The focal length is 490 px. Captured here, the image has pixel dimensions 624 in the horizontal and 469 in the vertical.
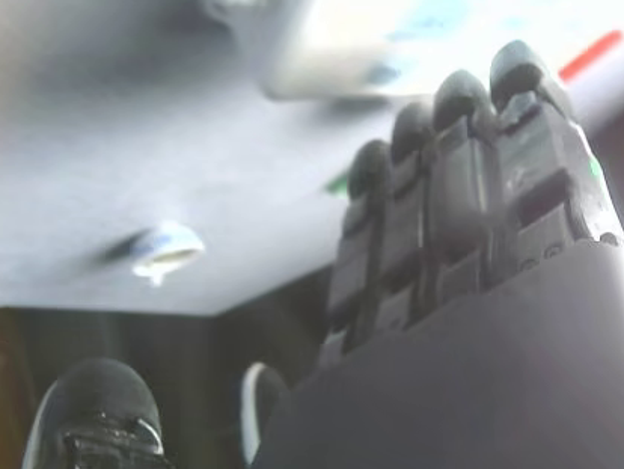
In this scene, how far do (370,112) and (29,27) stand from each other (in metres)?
0.18

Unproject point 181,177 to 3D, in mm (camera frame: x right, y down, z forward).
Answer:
(-66, -29, 270)

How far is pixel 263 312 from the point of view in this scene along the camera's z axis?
750 mm

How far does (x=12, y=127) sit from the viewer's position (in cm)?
18.1

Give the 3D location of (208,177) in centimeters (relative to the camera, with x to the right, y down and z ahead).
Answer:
(-5.6, -3.1, 28.3)

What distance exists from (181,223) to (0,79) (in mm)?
182

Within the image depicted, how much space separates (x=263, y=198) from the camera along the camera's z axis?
35.0 centimetres

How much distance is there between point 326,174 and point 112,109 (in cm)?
18.4

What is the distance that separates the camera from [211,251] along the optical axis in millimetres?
423

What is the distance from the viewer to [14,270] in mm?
297

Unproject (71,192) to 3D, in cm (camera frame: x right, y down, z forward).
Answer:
(-10.6, -1.9, 24.0)

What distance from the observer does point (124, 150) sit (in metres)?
0.22

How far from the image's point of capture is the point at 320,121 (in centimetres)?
27.0

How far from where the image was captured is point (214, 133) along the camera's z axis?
238 mm

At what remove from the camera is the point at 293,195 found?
37.0 cm

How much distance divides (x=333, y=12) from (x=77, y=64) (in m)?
0.08

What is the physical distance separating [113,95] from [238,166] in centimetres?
10.4

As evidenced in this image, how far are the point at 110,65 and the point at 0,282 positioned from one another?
0.641 ft
